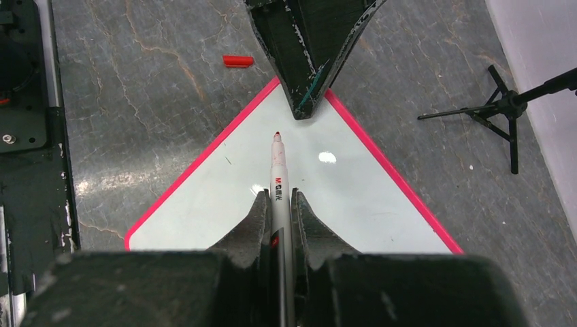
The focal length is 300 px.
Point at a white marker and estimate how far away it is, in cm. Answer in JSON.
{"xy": [279, 173], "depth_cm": 15.8}
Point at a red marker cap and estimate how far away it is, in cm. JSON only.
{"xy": [235, 61], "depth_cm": 40.8}
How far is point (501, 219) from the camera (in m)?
0.454
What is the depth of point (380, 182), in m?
0.208
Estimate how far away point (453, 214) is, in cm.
43.8
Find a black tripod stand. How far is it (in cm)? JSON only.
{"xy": [509, 105], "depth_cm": 41.3}
